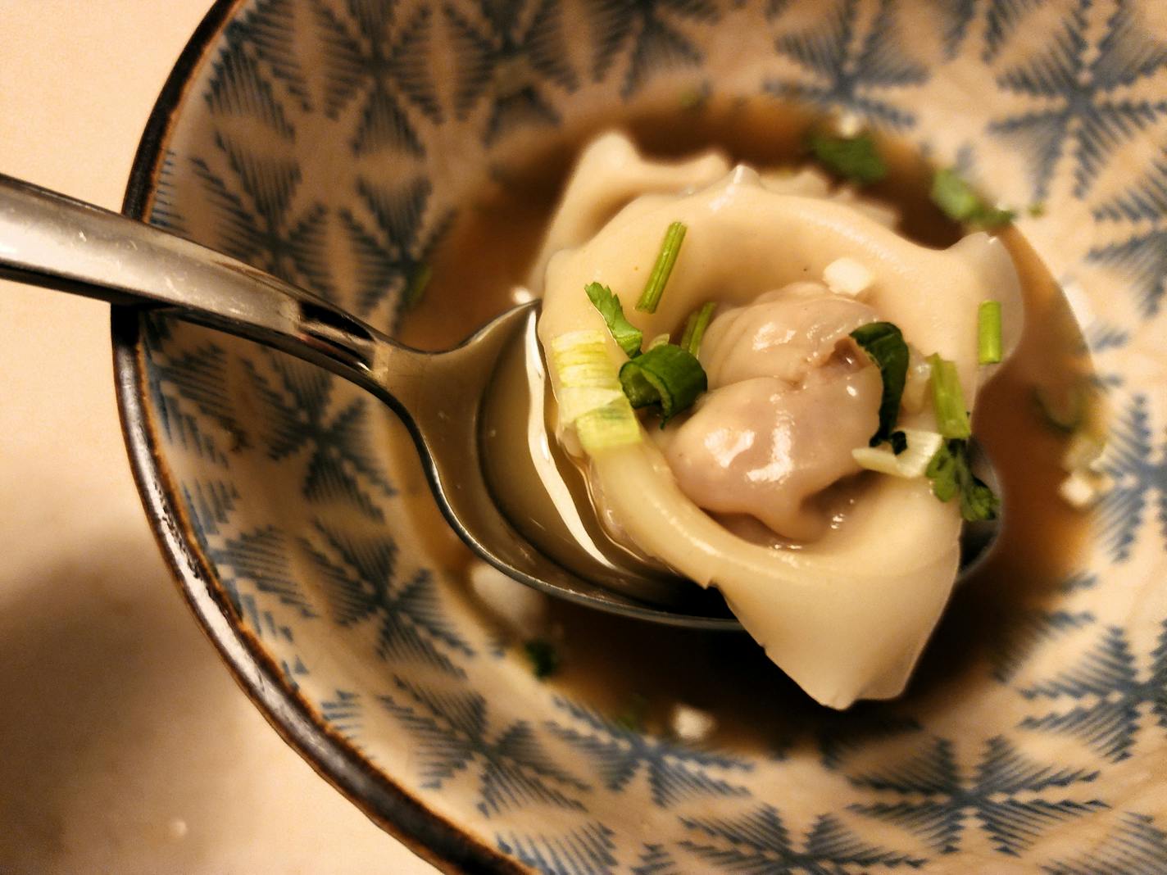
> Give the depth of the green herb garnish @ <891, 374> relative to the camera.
Roughly 10.8 centimeters.
